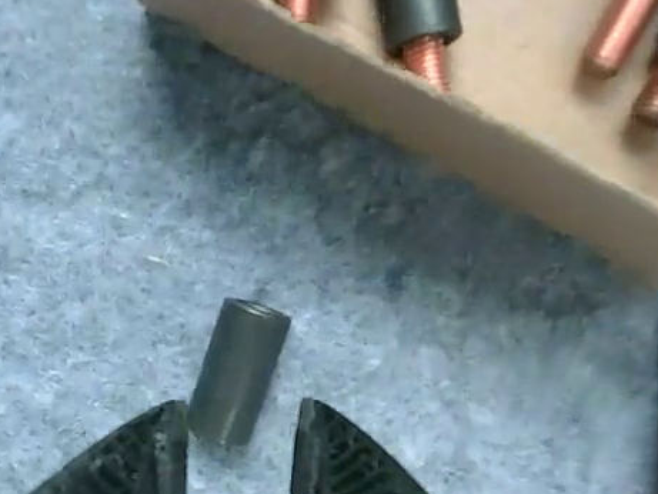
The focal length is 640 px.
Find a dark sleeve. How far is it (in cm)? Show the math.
Pixel: (237, 371)
Endpoints: (213, 444), (259, 305)
Apparent size = √((259 − 213)² + (444 − 305)²) = 146 px
Real size ≈ 3.7 cm
Distance = focal length × real size ÷ apparent size = 640 × 3.7 ÷ 146 = 16.2 cm
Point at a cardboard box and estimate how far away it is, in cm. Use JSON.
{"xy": [436, 119], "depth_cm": 12.8}
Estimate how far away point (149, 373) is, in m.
0.175
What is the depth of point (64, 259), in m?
0.177
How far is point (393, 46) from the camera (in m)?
0.153
